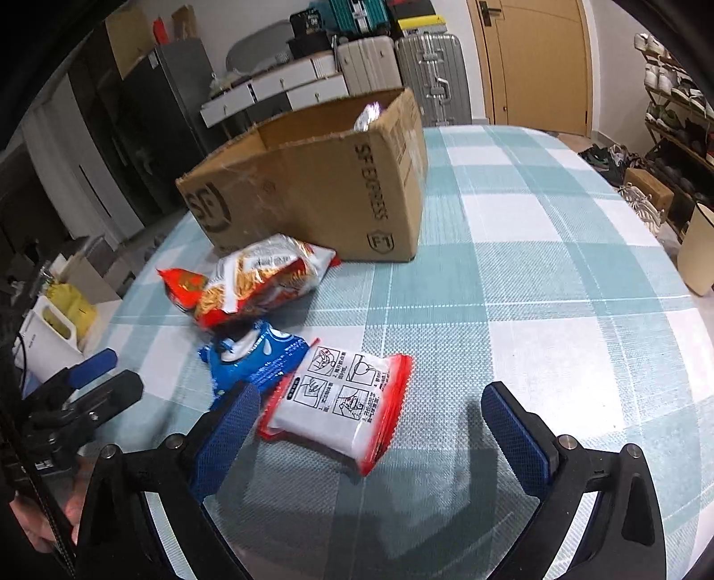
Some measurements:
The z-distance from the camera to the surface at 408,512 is 3.7 in.
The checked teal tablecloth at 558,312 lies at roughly 5.4 in from the camera.
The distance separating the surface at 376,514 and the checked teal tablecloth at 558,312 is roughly 5.8 in.
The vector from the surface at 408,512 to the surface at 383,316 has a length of 4.4 in.
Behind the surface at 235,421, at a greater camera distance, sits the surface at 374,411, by 1.1 in.
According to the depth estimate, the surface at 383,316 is 6.5 in from the camera.
